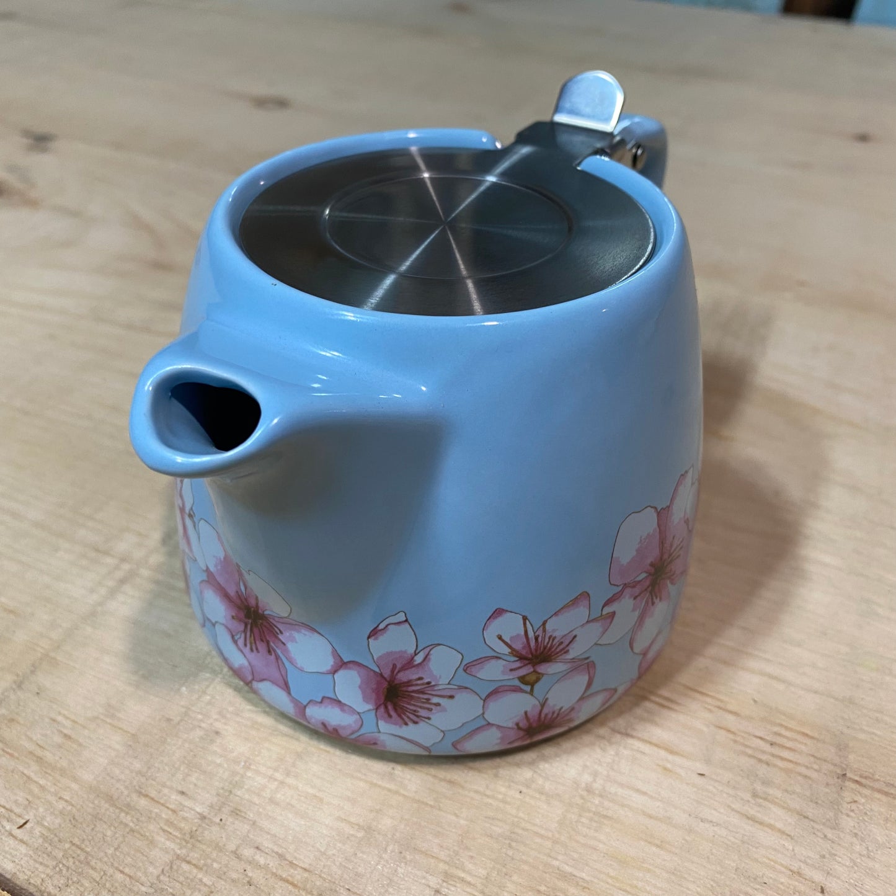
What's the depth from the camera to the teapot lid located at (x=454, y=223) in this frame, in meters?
The camera is 0.327 m from the teapot lid located at (x=454, y=223).

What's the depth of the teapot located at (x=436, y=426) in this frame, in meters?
The camera is 0.285 m from the teapot located at (x=436, y=426).

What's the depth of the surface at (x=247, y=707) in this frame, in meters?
The camera is 0.347 m from the surface at (x=247, y=707).

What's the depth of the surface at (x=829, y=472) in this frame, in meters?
The camera is 0.430 m from the surface at (x=829, y=472).

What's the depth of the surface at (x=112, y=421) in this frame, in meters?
The camera is 0.440 m from the surface at (x=112, y=421).

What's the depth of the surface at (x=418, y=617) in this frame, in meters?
The camera is 0.304 m from the surface at (x=418, y=617).

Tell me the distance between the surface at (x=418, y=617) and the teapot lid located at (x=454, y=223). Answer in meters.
Best guess: 0.089 m.

